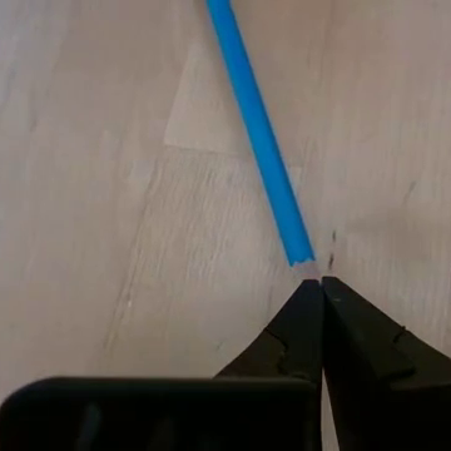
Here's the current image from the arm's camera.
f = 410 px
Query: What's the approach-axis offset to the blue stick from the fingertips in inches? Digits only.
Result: 0.2
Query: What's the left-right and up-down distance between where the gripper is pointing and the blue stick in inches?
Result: left: 0.2, then up: 0.6
